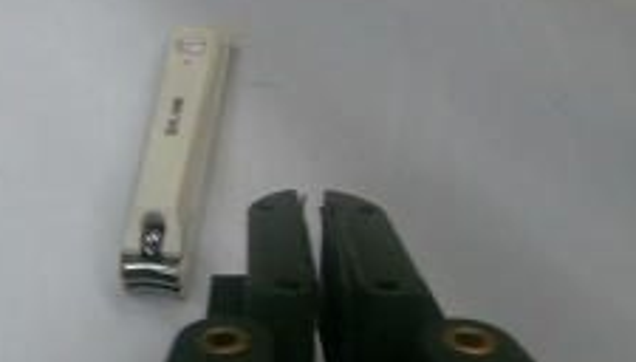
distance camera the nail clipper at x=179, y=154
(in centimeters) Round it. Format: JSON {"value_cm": 13}
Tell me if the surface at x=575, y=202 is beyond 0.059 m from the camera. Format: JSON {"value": true}
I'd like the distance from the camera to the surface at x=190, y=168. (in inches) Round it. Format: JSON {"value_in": 5}
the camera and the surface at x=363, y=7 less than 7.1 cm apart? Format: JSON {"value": false}
